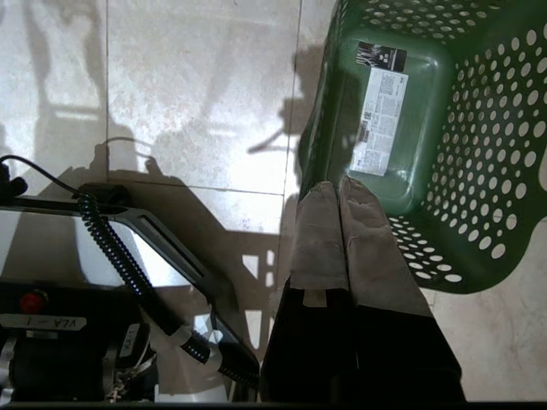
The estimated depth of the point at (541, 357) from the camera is 77 centimeters.
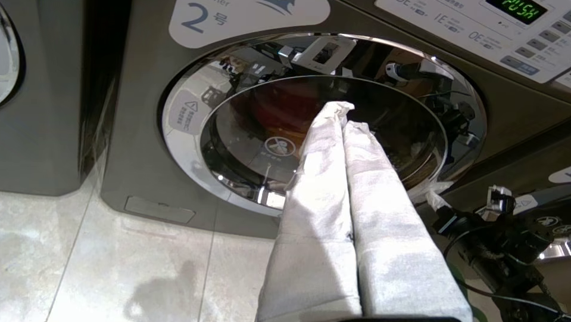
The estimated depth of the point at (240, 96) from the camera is 58 centimeters.
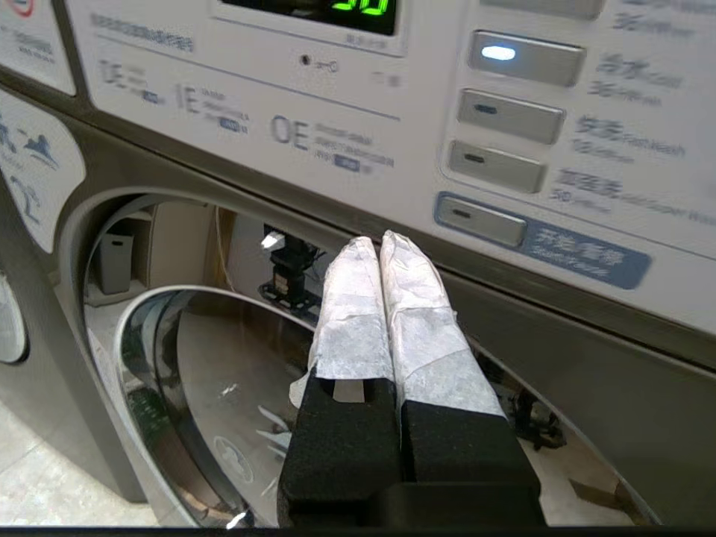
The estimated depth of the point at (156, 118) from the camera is 22 centimeters.
